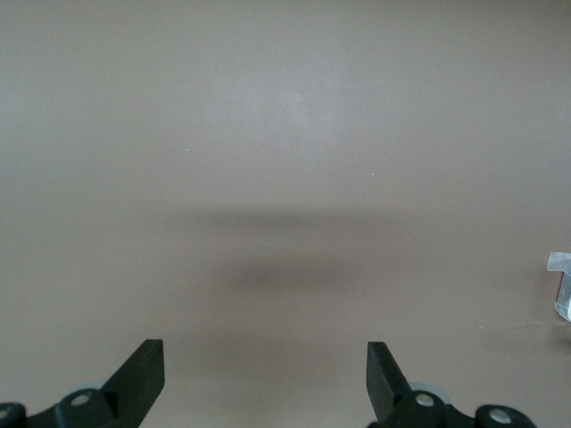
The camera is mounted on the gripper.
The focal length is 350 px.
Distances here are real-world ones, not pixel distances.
**Question:** Distance of pixel <166, 268> relative to pixel <316, 49>?
**Answer:** 39.5 cm.

**Question:** Find the distance between pixel <182, 78> and the camera.
**Answer:** 48.6 cm.

**Question:** Give the 3D distance separating pixel <74, 201> and pixel <549, 278>.
**Answer:** 74.8 cm.

**Question:** Camera-to-pixel <549, 278> range?
**Answer:** 54.1 cm.

**Question:** Looking at this photo, what's the depth of pixel <236, 387>?
**Answer:** 58.5 cm.

